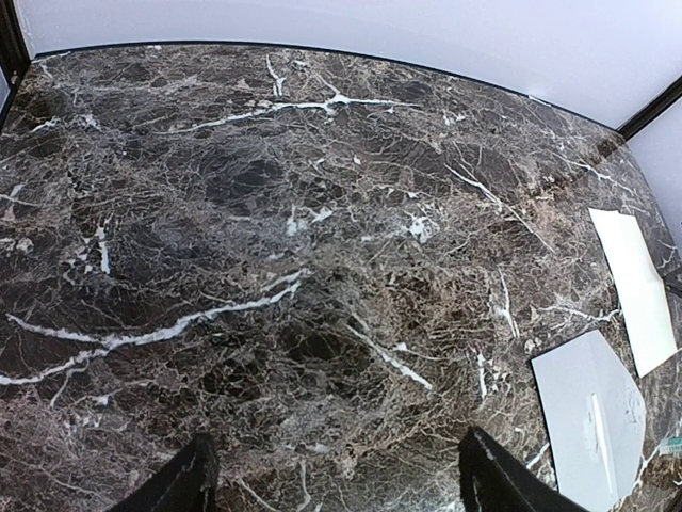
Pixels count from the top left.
What is the depth value of pixel (88, 66)? (Unit: cm)
=> Around 29.1 centimetres.
Please tell me the depth of pixel (187, 494) as seen from the camera. (Unit: cm)
=> Around 7.0 centimetres.
Pixel (500, 405) and pixel (589, 378): distance? (Unit: cm)
=> Around 13.5 centimetres.
Work out which of pixel (589, 378) and pixel (632, 102) is closer to the camera.
=> Pixel (589, 378).
What's the distance to pixel (537, 322) from the camera position? (Unit: cm)
=> Around 32.8 centimetres.
How far does the camera sit from pixel (22, 195)? (Unit: cm)
=> Around 22.5 centimetres.
How much distance lies between pixel (187, 494) and pixel (22, 195), point to point? (Unit: cm)
=> Around 29.1 centimetres.
Please give distance of pixel (632, 102) from pixel (537, 322). (Unit: cm)
=> Around 68.8 centimetres.
